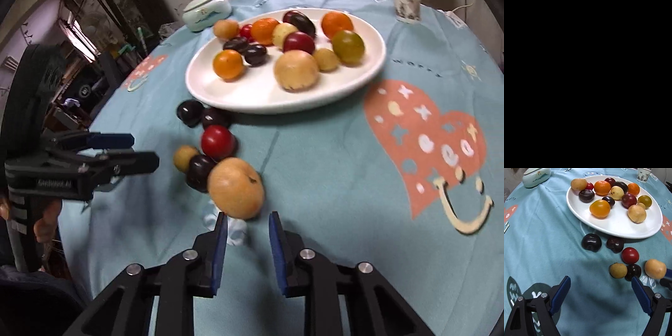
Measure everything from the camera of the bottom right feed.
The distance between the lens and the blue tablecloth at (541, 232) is 18.1 centimetres.
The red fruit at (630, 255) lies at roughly 14.4 centimetres from the camera.
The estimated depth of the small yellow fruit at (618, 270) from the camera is 13.9 centimetres.
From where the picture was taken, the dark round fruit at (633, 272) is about 13.6 centimetres away.
